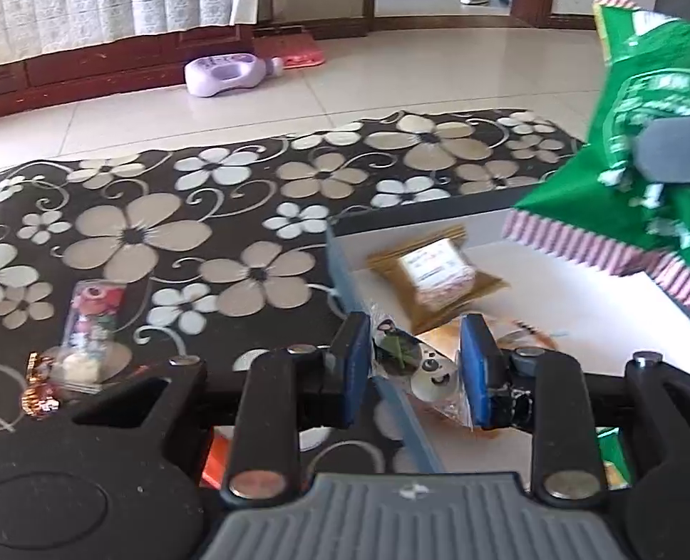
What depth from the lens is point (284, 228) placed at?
36.5 cm

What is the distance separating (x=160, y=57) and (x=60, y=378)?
5.260ft

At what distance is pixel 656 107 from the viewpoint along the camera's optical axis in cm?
12.8

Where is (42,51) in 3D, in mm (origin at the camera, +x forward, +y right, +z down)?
(1436, -1030, -696)

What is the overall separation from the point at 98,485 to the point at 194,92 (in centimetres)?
170.2

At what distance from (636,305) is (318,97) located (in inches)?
57.17

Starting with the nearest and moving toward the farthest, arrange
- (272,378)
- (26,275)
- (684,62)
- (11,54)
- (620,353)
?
(272,378) < (684,62) < (620,353) < (26,275) < (11,54)

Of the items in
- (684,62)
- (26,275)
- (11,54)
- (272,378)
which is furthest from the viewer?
(11,54)

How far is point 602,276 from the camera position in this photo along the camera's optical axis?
31.8 cm

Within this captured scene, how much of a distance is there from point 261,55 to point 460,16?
3.955 feet

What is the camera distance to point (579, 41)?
87.08 inches

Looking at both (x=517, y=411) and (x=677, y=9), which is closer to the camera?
(x=517, y=411)

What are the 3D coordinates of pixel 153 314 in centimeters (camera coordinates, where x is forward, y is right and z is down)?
(30.4, -11.4, 2.3)

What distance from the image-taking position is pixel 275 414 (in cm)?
8.2

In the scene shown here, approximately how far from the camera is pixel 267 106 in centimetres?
153.6

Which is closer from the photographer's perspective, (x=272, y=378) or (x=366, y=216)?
(x=272, y=378)

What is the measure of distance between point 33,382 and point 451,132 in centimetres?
39.8

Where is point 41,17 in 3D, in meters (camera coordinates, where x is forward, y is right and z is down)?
(1.360, -1.014, -0.784)

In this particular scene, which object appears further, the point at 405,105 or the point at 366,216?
the point at 405,105

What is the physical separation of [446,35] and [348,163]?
2.05 metres

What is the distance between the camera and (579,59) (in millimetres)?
1995

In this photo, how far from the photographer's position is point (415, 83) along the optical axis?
1.71 meters

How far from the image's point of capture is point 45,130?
4.699 feet
